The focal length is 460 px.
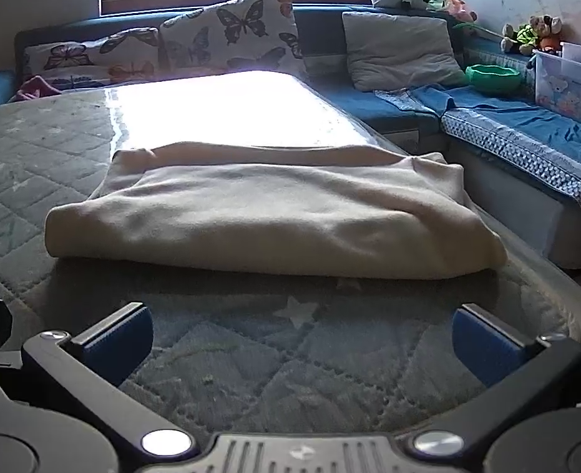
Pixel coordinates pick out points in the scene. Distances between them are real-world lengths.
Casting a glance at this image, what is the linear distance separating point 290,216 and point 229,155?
116mm

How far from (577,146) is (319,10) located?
1.362 meters

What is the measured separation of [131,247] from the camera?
0.911 ft

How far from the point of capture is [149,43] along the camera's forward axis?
1.790m

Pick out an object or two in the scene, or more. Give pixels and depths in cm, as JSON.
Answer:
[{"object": "blue sofa", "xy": [552, 138], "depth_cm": 141.6}]

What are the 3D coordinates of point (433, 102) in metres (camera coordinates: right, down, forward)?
(0.591, -0.548, 1.792)

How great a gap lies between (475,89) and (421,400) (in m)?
2.028

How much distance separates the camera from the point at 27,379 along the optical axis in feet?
0.261

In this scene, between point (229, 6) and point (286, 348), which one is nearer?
point (286, 348)

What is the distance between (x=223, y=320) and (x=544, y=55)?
1.971 meters

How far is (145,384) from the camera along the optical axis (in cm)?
21.0

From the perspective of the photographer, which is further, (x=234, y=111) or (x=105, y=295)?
(x=234, y=111)

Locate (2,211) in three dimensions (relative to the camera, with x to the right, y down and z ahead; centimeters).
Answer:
(-24.8, -1.6, 34.3)

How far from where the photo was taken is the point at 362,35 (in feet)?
6.797

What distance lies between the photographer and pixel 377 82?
2.020m

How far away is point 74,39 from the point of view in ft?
5.771

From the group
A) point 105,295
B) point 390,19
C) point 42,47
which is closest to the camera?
point 105,295

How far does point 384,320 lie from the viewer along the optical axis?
25.5 cm
